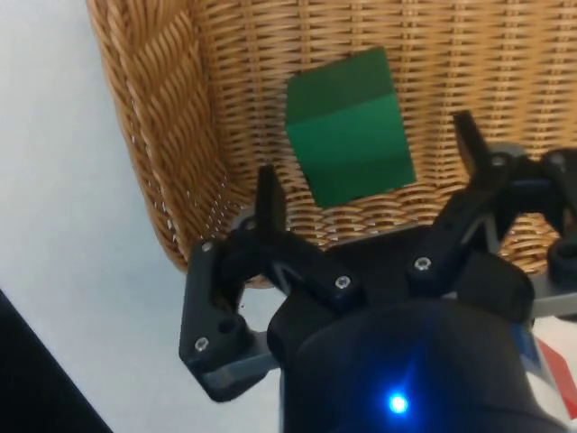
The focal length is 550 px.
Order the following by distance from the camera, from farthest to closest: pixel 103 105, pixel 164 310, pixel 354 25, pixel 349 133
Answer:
pixel 164 310 → pixel 103 105 → pixel 354 25 → pixel 349 133

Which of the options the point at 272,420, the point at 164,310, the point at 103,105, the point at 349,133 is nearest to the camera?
the point at 349,133

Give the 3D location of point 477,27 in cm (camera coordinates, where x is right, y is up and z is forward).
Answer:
(9.1, 9.6, 26.8)

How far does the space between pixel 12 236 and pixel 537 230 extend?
1.119ft

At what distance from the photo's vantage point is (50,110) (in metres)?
0.319

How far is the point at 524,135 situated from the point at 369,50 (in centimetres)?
10.2

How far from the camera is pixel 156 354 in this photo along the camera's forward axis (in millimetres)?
470

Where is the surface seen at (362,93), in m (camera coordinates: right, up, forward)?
(0.033, 0.060, 0.247)

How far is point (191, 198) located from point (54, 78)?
0.334 feet

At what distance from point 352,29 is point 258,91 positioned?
58mm

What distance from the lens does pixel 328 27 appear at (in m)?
0.270

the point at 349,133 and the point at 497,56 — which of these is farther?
the point at 497,56

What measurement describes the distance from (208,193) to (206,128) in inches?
1.48

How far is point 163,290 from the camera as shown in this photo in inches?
16.42

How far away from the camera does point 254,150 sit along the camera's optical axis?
31.6 centimetres

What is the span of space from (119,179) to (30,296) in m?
0.146

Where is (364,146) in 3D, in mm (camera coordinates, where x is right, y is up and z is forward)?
(34, 37, 252)

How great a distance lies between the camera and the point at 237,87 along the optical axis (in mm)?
292

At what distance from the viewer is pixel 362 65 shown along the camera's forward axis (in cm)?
26.6

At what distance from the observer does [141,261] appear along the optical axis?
39.7 cm

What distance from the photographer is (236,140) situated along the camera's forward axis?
0.313 metres

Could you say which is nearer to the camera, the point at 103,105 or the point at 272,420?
the point at 103,105

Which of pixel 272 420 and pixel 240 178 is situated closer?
pixel 240 178
